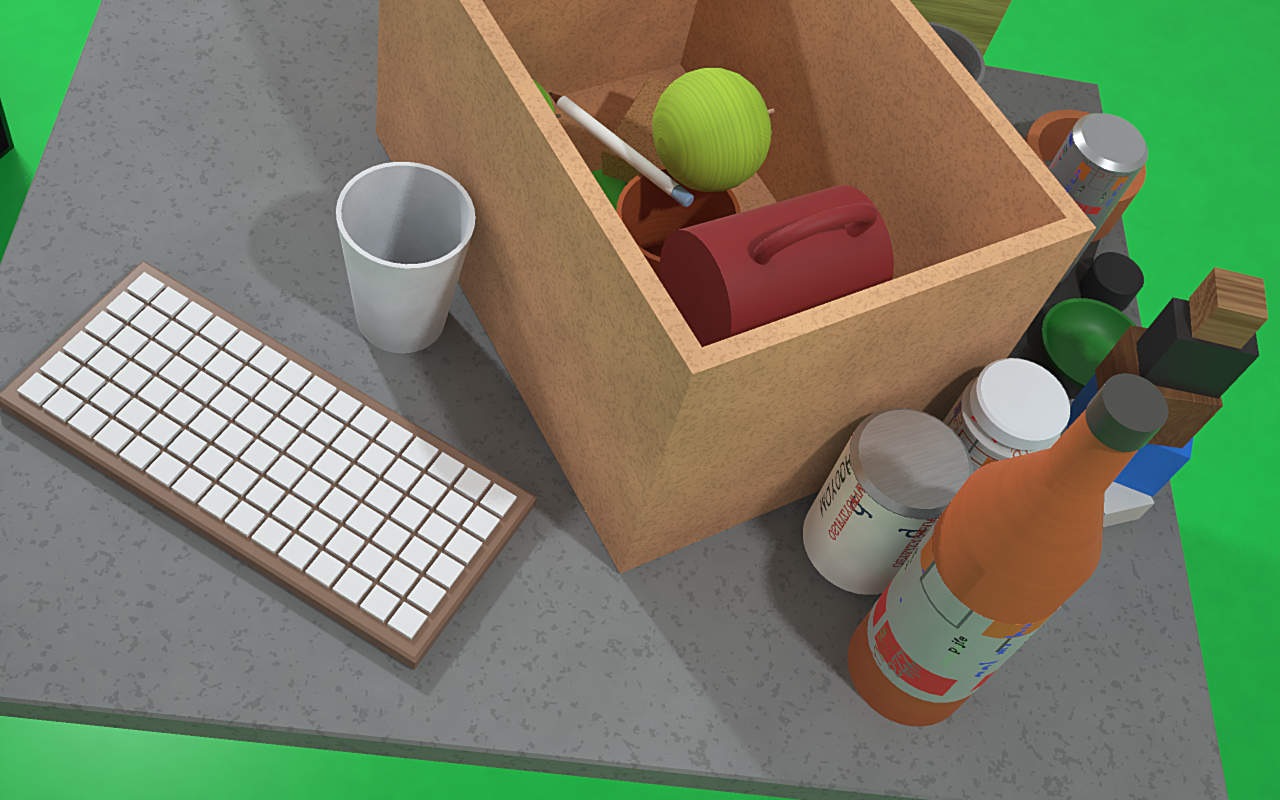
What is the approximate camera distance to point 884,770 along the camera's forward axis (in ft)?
2.690

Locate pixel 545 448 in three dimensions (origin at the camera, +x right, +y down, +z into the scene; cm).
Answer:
(-6.0, 3.1, 89.8)

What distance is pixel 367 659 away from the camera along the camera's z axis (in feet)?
2.633

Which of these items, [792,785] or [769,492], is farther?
[769,492]

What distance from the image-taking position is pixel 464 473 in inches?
33.81

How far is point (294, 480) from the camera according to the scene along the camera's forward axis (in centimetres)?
83.7

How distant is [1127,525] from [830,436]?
0.803ft

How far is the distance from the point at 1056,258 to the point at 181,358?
526mm

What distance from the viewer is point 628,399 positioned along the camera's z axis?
0.756m

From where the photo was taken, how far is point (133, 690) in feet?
2.528

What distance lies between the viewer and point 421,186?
87.8cm

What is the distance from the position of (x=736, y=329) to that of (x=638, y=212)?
0.520ft

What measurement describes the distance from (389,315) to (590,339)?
0.163 metres

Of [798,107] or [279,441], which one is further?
[798,107]

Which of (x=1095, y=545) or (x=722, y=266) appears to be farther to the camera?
(x=722, y=266)

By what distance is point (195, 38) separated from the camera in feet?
3.398

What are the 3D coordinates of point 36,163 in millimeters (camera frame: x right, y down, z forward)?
(-884, -347, 2064)
